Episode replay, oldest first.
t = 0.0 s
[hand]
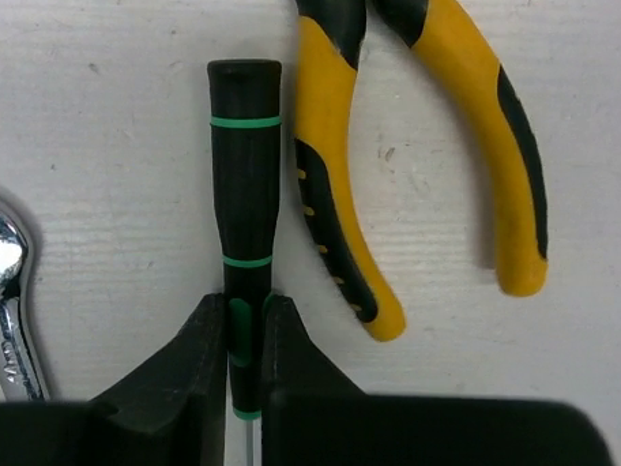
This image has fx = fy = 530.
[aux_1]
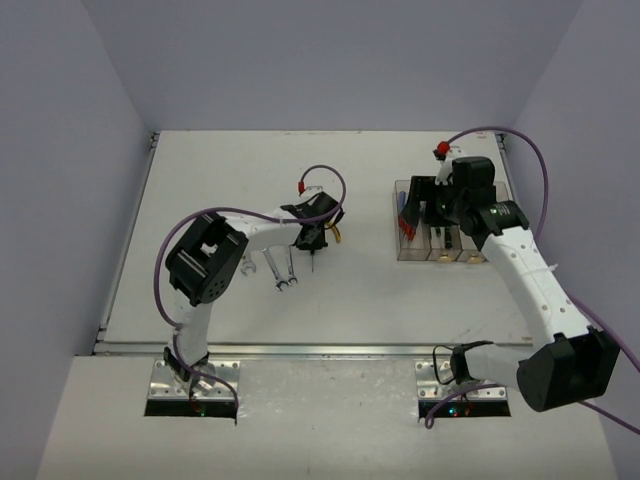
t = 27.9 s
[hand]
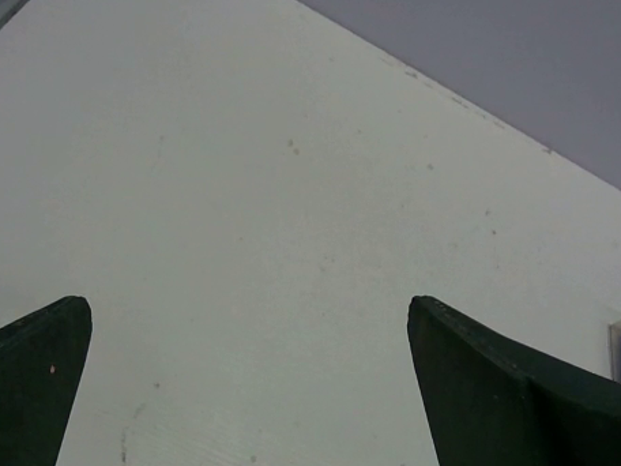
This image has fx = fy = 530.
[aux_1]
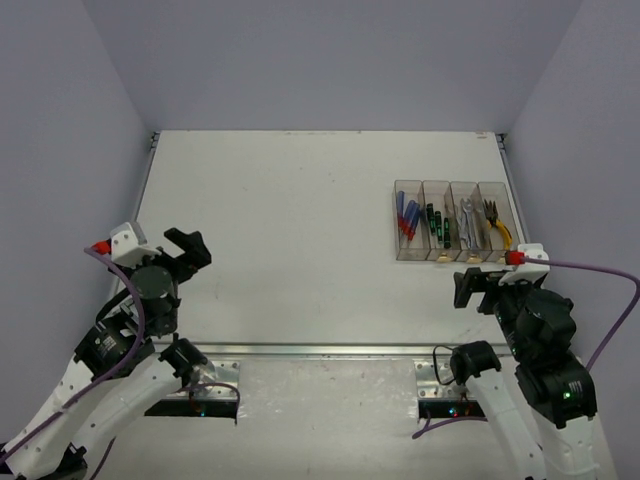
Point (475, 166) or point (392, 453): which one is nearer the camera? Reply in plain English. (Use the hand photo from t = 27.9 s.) Point (392, 453) is closest.
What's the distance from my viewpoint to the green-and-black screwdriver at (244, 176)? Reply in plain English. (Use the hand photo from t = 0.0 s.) It's roughly 123 mm from the lens.
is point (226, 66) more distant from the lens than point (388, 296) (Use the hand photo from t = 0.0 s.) No
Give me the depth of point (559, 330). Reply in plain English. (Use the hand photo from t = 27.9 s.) About 609 mm from the camera.
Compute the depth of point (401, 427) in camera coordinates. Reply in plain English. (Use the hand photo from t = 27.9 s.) Depth: 462 mm.
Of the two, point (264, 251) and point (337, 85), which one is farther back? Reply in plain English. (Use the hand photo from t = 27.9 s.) Farther: point (337, 85)
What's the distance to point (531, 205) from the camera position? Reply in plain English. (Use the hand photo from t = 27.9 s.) The depth is 697 mm.
